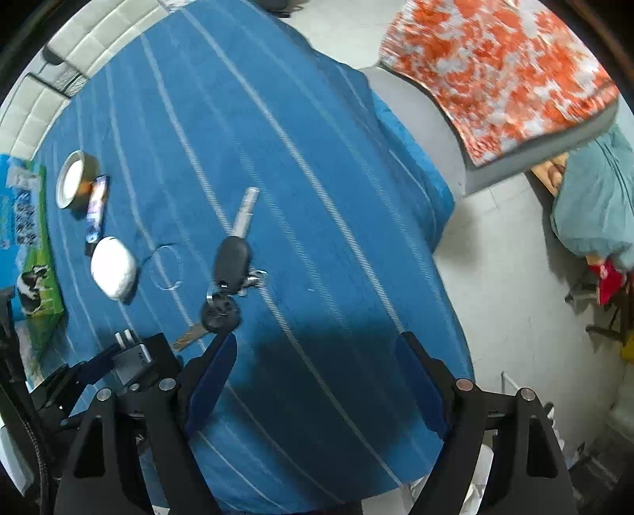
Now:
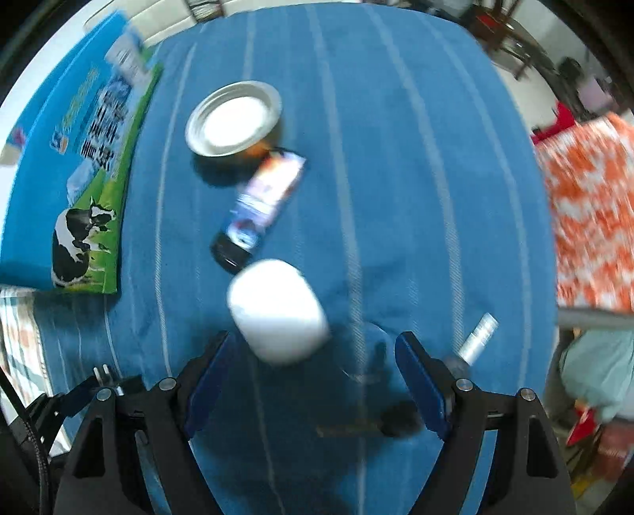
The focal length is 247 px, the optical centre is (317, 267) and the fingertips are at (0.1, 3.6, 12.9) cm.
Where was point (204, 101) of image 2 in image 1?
[59, 177]
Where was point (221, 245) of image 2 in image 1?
[87, 248]
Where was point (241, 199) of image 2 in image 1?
[88, 217]
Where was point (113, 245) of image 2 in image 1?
[53, 284]
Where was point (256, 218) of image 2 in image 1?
[94, 223]
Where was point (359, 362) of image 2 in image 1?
[165, 275]
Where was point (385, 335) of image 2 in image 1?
[171, 249]
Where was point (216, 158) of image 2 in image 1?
[70, 204]
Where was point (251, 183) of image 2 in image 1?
[89, 206]
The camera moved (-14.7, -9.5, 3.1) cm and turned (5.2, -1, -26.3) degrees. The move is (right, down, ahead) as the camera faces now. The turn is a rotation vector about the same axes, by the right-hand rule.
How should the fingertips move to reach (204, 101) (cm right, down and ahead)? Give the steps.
Same point in image 1: (59, 177)
Lens distortion: too large to triangulate
Estimated depth ~ 13.7 cm
Right of the camera ~ -8.4 cm
Down from the camera ~ -12.3 cm
From the fingertips = (right, down, depth) - fingertips = (-8.4, -12.3, 13.7) - (0.1, 3.6, 12.9) = (-8.5, -15.9, 0.8) cm
If I closed now, would that point be between the fingertips? no
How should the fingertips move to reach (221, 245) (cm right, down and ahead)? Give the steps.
Same point in image 1: (87, 248)
Lens distortion: too large to triangulate
Estimated depth ~ 14.9 cm
Right of the camera ~ -6.2 cm
Down from the camera ~ -1.4 cm
From the fingertips = (right, down, depth) - fingertips = (-6.2, -1.4, 14.9) - (0.1, 3.6, 12.9) = (-6.3, -5.0, 2.0) cm
If I closed now, would that point be between the fingertips? no
